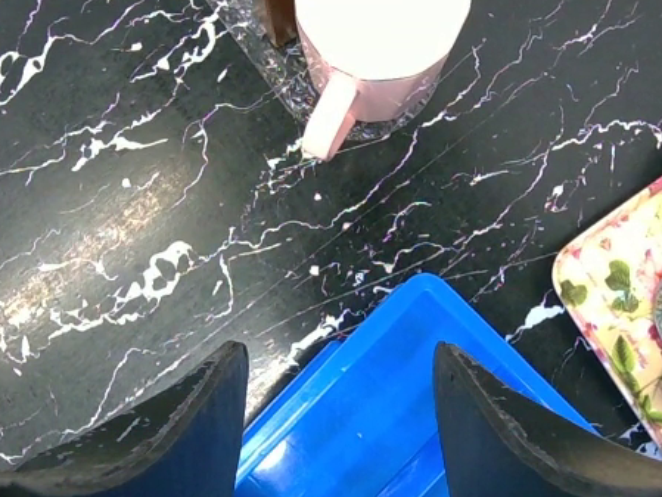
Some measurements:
From the camera's viewpoint, the farther of the spot at (190, 216) and the spot at (404, 64) is the spot at (190, 216).
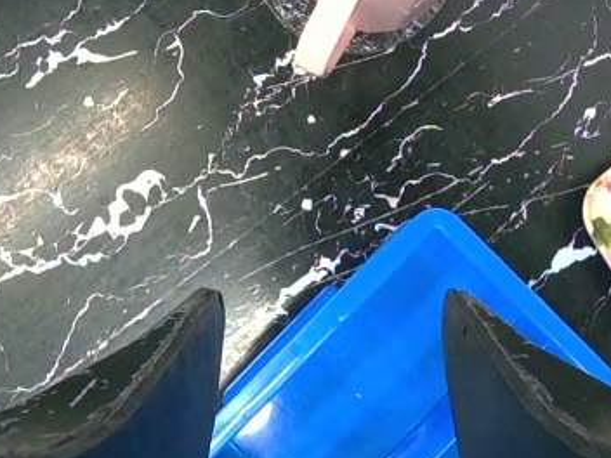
From the camera's viewpoint, the farther of the spot at (235, 424) and the spot at (483, 32) is the spot at (483, 32).
